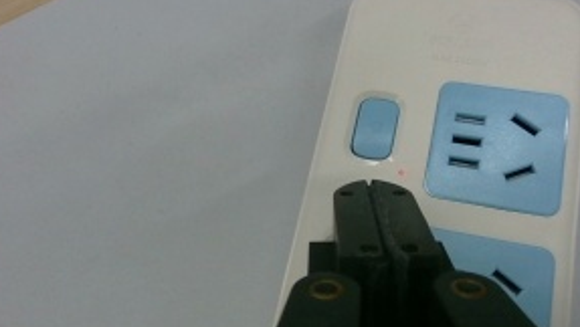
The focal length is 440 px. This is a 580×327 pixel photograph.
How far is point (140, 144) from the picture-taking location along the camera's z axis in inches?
6.82

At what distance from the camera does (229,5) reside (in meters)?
0.187

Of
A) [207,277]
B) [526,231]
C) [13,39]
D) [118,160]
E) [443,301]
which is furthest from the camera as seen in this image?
[13,39]

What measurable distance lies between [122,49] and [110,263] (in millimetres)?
89

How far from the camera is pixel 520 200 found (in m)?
0.105

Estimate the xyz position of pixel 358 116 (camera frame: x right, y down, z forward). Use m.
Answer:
(0.020, -0.013, 0.124)

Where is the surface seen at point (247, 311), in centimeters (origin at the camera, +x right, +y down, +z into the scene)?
(-1.4, 4.8, 14.2)

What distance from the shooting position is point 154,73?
18.3 centimetres

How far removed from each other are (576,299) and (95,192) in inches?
6.59

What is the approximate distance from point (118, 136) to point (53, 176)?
29mm

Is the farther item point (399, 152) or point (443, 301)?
point (399, 152)

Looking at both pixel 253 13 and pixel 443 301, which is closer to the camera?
pixel 443 301

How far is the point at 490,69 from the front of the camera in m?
0.119

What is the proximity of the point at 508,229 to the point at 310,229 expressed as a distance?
4.9 centimetres

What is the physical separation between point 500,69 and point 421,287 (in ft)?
0.248

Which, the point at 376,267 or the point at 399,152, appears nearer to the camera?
the point at 376,267

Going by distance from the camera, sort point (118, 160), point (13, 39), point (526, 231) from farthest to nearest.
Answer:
point (13, 39) → point (118, 160) → point (526, 231)

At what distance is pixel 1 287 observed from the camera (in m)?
0.166

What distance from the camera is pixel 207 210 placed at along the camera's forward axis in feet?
0.517

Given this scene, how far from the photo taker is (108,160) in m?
0.174

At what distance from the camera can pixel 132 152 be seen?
0.173 meters

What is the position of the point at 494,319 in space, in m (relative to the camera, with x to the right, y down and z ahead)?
(0.029, 0.022, 0.059)
